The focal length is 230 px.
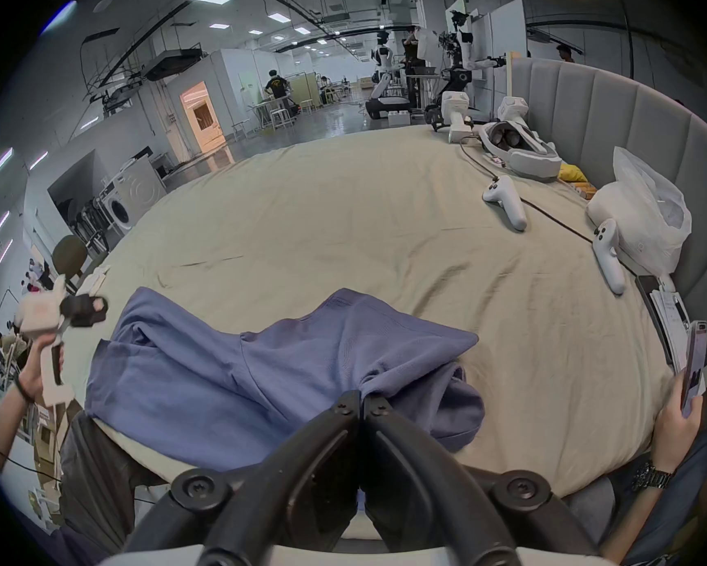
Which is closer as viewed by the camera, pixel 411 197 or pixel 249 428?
pixel 249 428

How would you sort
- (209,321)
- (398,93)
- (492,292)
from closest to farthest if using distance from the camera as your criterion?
(492,292), (209,321), (398,93)

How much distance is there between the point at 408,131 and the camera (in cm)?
77.4

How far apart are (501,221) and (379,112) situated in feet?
12.427

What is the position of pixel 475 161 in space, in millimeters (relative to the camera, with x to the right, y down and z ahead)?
(314, -324, 501)

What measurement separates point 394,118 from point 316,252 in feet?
11.055

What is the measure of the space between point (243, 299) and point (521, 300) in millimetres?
372

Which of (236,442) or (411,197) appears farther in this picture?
(411,197)

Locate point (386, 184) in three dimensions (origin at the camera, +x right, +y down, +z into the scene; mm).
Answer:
(68, -209, 462)

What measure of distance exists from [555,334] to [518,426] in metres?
0.117

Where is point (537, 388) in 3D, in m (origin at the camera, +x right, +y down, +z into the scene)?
(0.182, 0.103, 0.165)

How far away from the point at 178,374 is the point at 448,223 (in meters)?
0.429

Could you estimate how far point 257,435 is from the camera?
0.165 meters

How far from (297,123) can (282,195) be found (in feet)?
17.490

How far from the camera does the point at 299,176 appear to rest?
1.934 ft

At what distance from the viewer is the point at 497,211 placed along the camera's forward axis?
0.349m

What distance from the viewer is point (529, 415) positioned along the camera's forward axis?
15.1 cm

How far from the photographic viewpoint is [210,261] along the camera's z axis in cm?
39.8

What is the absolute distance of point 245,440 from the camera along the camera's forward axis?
161mm

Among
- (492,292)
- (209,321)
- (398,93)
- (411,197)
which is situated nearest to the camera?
(492,292)

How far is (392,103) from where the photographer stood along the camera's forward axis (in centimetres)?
286.5

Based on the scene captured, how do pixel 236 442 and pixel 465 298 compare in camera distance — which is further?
pixel 465 298

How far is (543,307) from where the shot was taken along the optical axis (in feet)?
0.717
